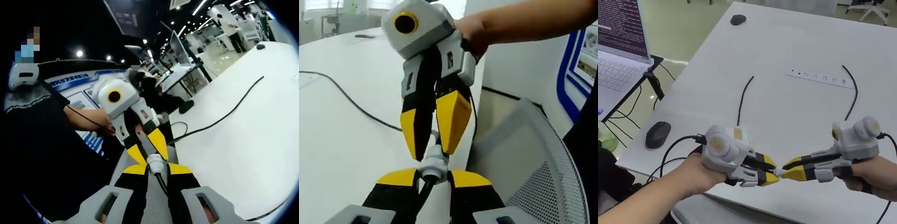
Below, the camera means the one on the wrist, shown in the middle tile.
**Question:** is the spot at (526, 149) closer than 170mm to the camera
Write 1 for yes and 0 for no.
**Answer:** 0

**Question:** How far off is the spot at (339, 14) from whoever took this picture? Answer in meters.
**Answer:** It's roughly 2.412m from the lens.

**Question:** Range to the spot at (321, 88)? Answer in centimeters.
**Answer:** The depth is 43.2cm.

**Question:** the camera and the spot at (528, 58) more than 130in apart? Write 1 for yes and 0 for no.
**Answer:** 0

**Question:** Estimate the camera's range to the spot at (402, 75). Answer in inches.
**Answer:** Estimated at 25.1in.

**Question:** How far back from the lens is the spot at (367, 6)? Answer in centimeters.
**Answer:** Around 237.6cm.

